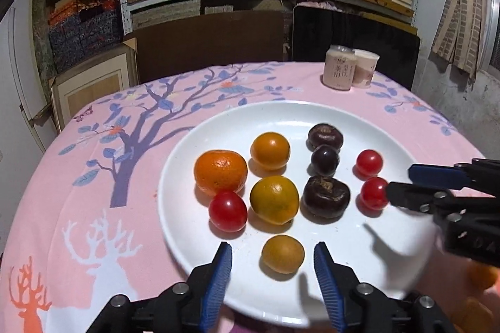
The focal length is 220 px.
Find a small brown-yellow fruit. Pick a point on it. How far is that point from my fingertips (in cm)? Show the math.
Where the fingertips would meet: pixel (271, 251), depth ≈ 13.1 cm
Small brown-yellow fruit: pixel (282, 252), depth ≈ 13.5 cm
Ahead = object depth − fingertip depth = 13.5 − 13.1 = 0.4 cm
Right of the fingertips ≈ 0.7 cm
Down from the fingertips ≈ 0.2 cm
Straight-line distance = √(ahead² + right² + down²) = √(0.4² + 0.7² + 0.2²) = 0.8 cm
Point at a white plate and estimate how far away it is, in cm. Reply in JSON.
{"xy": [387, 249], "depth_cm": 16.3}
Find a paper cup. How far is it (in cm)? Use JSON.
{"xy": [366, 60], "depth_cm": 36.9}
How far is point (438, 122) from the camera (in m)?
0.344
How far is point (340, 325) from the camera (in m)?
0.065
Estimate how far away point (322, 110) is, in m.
0.265
